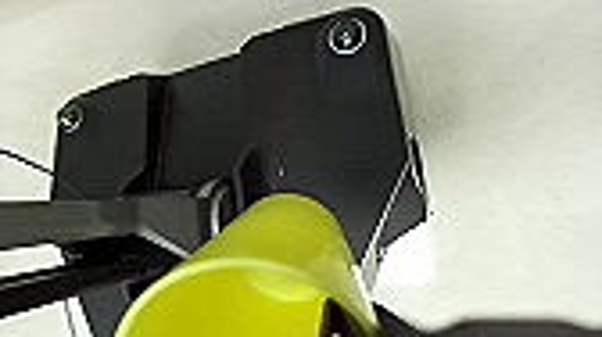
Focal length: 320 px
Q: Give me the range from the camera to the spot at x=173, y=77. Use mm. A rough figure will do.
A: 624 mm
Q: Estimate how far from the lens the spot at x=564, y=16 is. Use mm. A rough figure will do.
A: 632 mm
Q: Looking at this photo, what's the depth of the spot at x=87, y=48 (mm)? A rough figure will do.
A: 1022 mm
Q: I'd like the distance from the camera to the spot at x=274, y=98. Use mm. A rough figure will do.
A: 484 mm
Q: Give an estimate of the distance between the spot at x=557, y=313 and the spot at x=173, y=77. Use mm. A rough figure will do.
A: 852 mm
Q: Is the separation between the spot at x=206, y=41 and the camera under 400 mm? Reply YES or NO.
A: NO
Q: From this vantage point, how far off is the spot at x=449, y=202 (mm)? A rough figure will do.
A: 656 mm
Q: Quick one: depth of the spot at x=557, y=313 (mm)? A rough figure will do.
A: 605 mm
